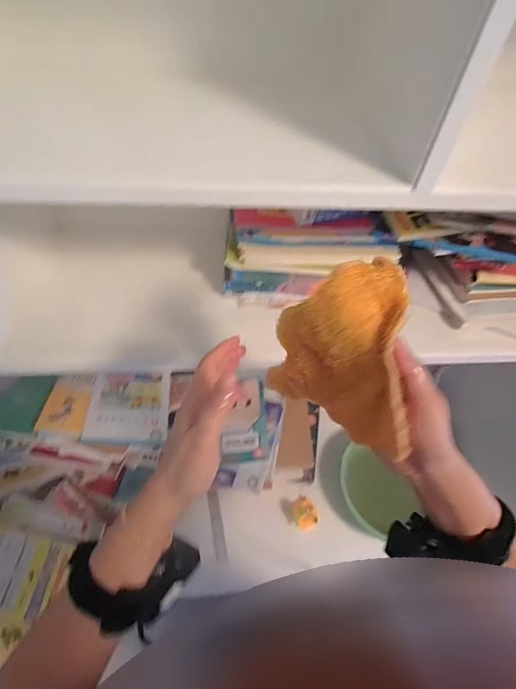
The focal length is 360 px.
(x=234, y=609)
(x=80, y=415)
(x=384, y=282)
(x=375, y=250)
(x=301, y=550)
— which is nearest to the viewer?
(x=384, y=282)

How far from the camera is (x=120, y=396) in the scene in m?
0.90

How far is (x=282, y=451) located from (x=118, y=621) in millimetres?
842

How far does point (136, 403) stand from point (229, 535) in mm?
402

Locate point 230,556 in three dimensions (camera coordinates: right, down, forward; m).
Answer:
(-0.066, 0.508, 0.912)

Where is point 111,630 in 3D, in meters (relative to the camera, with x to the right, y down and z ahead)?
(-0.110, 0.215, 0.288)

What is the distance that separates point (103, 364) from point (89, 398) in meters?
0.38

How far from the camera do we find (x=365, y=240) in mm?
536

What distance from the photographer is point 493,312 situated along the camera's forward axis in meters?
0.56

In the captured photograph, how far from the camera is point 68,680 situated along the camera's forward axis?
0.29m

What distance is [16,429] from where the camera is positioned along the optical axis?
86.2 centimetres

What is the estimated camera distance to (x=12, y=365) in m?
0.47

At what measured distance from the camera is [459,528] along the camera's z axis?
1.003ft

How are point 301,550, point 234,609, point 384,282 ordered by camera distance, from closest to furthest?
point 384,282 < point 234,609 < point 301,550

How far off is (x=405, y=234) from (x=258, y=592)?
19.95 inches

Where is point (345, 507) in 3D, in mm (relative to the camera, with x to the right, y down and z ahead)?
(221, 404, 937)

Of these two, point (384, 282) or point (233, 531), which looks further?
point (233, 531)

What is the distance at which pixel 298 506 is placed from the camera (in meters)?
0.97

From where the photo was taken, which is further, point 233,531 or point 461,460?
point 233,531

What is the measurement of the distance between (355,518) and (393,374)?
78.0cm

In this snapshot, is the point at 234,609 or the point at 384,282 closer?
the point at 384,282

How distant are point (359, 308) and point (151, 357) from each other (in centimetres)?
38.5

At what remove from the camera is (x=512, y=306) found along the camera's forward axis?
0.55m
